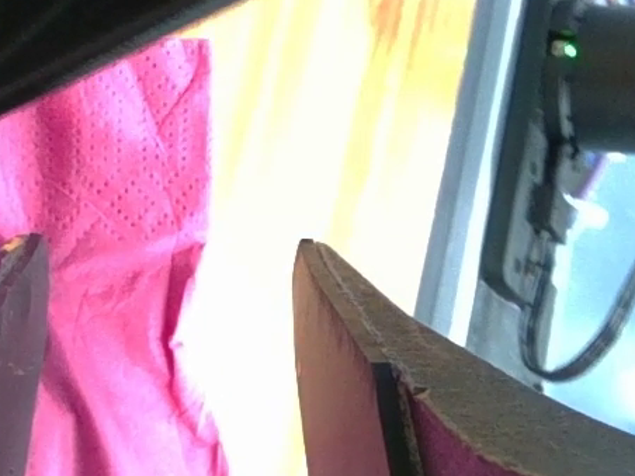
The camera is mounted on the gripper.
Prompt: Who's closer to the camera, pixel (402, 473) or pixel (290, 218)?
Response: Pixel (402, 473) is nearer.

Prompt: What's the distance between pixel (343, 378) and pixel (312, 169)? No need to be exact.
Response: I get 14 cm.

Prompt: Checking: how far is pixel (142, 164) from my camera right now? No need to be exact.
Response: Close to 16 cm.

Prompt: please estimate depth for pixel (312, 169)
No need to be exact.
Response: It's roughly 24 cm from the lens.

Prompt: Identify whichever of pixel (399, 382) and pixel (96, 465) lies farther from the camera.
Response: Pixel (96, 465) sits farther back.

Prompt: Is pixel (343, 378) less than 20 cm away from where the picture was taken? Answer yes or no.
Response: Yes.

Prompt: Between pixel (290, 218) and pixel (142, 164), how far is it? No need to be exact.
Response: It comes to 8 cm.

